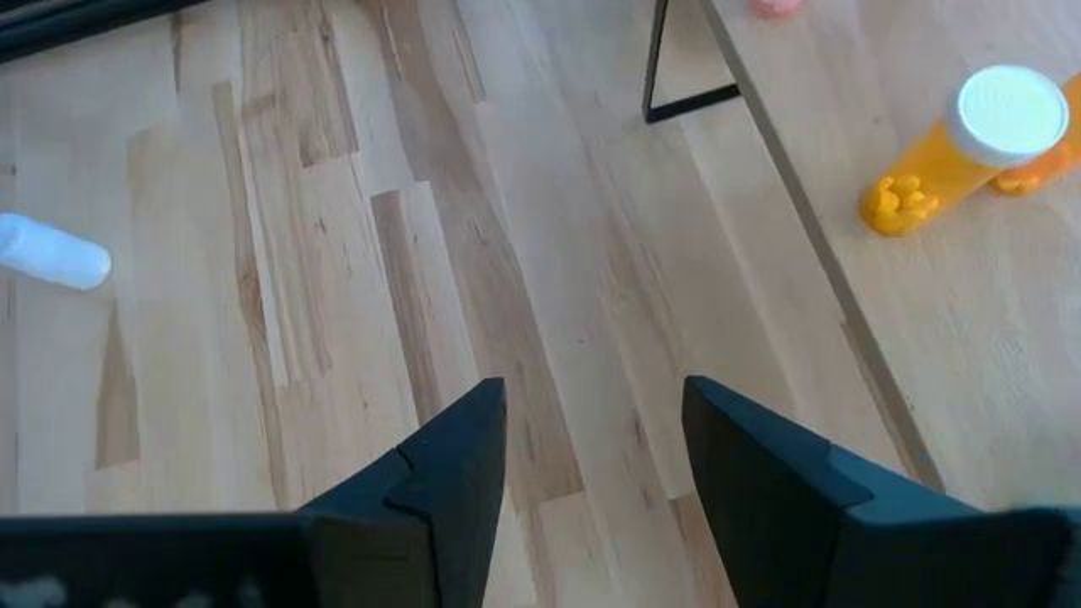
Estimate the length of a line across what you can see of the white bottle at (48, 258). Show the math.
True size: about 3.3 cm
Opposite edges: (41, 279), (59, 230)
Size in pixels = sqrt((59 - 41)^2 + (279 - 230)^2) = 52 px
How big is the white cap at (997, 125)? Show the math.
True size: about 2.7 cm
Opposite edges: (968, 155), (1046, 77)
Size in pixels = sqrt((1046 - 968)^2 + (155 - 77)^2) = 110 px
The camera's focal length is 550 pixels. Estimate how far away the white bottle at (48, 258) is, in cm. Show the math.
Depth = focal length * true size / size in pixels = 550 * 3.3 / 52 = 34.9 cm
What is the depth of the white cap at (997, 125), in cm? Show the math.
Depth = focal length * true size / size in pixels = 550 * 2.7 / 110 = 13.5 cm
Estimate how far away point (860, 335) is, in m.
0.193
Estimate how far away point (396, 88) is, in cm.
40.5
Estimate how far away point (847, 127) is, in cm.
20.8
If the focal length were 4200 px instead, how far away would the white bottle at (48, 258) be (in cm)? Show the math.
Depth = focal length * true size / size in pixels = 4200 * 3.3 / 52 = 266.5 cm
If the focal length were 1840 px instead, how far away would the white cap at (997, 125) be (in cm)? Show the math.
Depth = focal length * true size / size in pixels = 1840 * 2.7 / 110 = 45.2 cm
